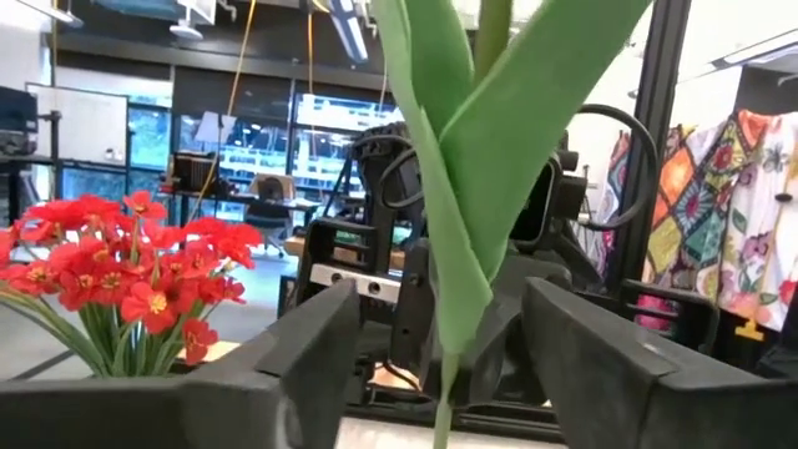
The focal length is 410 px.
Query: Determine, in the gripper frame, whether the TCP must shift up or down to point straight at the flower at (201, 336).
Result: Go down.
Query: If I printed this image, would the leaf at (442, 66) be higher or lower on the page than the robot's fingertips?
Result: The leaf at (442, 66) is higher in the image.
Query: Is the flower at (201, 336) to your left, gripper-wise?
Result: yes
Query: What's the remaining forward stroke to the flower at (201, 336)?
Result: I'd say 15.9cm.
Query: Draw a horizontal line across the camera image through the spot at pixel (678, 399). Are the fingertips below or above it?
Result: In the camera image, the fingertips are above the spot at pixel (678, 399).
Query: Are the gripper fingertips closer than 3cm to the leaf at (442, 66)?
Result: no
